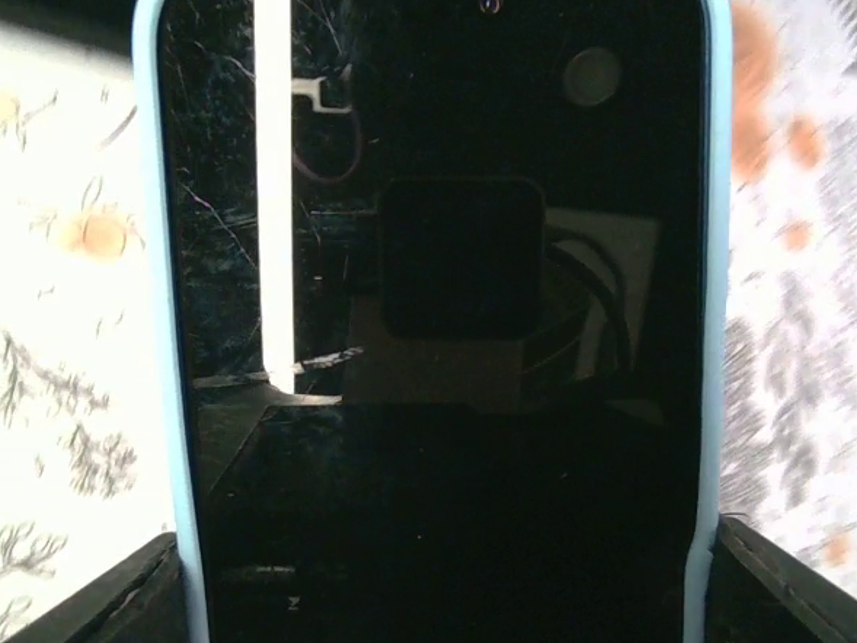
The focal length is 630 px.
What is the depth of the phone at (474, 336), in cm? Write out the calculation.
True span: about 7.3 cm
Edge pixels: (166, 336), (722, 336)
Apparent span = 722 - 166 = 556 px
Distance from the camera = focal length * true span / apparent span = 630 * 7.3 / 556 = 8.3 cm
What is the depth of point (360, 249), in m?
0.081
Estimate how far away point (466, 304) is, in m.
0.082
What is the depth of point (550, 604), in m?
0.086
